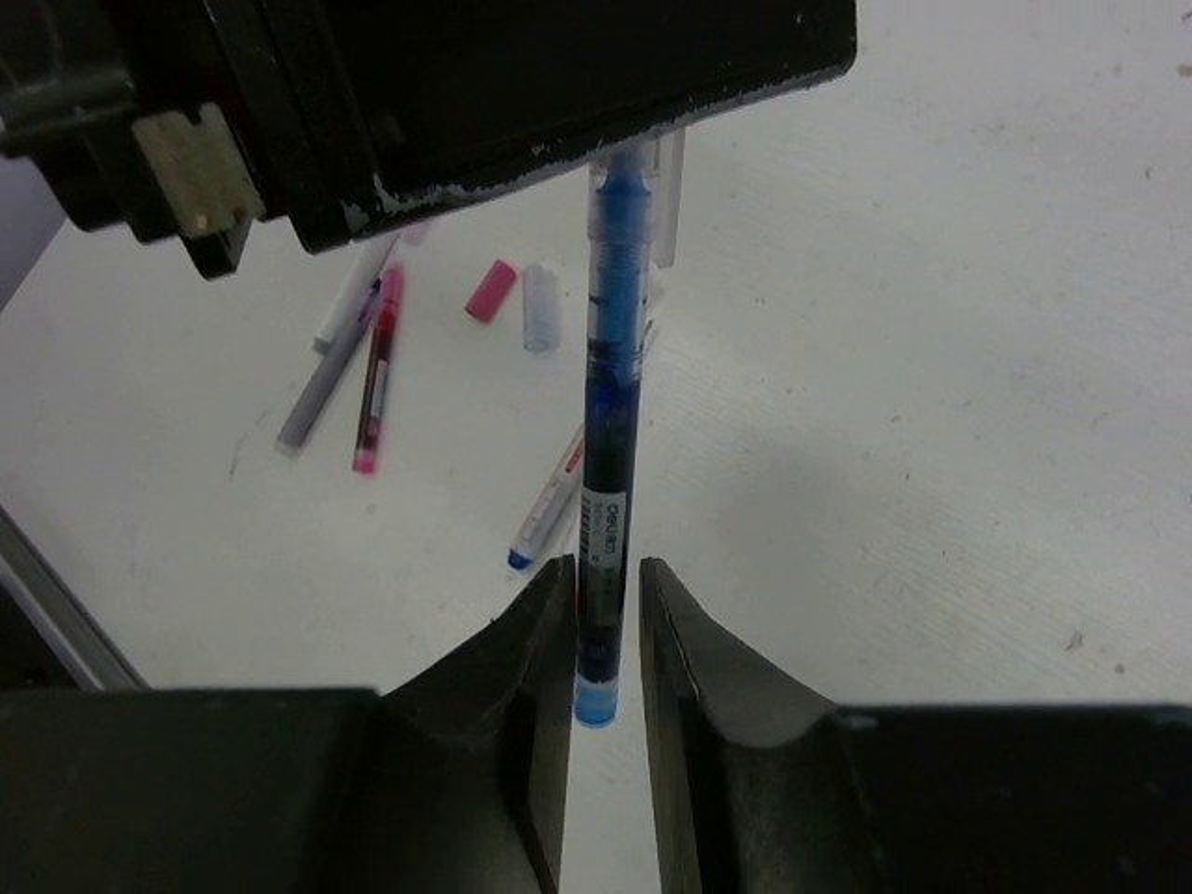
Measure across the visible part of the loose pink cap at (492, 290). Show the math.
True size ~ 3.1 cm
Edge pixels: (475, 317), (509, 266)
Size in the image = sqrt((509 - 475)**2 + (317 - 266)**2) = 61 px
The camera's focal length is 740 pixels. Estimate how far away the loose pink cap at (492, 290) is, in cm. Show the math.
Depth = focal length * true size / size in the image = 740 * 3.1 / 61 = 37.6 cm
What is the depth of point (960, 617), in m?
0.267
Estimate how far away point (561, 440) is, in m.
0.337
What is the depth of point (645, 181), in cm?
11.4
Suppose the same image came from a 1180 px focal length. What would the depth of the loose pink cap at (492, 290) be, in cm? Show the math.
Depth = focal length * true size / size in the image = 1180 * 3.1 / 61 = 60.0 cm
